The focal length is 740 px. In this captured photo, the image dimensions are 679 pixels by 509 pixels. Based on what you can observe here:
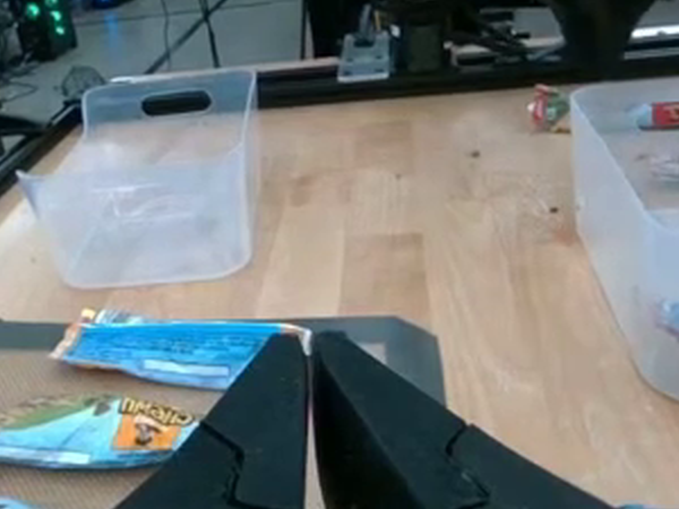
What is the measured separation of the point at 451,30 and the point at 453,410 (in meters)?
0.480

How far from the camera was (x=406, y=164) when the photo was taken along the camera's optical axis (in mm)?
587

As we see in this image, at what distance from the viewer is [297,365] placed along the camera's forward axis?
0.306 ft

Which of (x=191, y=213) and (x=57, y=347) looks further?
(x=191, y=213)

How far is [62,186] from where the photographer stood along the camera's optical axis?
0.430 m

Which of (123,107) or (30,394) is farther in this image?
(123,107)

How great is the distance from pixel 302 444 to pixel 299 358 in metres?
0.025

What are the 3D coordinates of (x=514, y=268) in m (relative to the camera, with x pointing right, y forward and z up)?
(0.099, 0.441, -0.007)

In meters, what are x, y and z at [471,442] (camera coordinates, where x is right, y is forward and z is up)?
(0.012, 0.074, -0.018)

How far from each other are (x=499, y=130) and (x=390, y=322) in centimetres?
28.9

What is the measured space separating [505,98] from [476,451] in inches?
26.01

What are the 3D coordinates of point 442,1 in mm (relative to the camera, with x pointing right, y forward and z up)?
(94, 696, 237)

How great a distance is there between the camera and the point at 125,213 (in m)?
0.439

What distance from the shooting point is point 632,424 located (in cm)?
32.8

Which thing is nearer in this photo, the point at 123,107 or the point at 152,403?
the point at 152,403

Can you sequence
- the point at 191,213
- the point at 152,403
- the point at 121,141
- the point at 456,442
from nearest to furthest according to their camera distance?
1. the point at 456,442
2. the point at 152,403
3. the point at 191,213
4. the point at 121,141

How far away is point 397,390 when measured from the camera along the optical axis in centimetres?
8.6

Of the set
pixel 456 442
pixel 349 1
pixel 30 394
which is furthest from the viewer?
pixel 349 1

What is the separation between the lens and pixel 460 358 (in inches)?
14.63

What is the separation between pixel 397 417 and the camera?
0.079 meters

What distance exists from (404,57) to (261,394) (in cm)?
68.2

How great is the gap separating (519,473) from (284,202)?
1.580ft

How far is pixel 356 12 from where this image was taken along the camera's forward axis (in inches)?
40.86
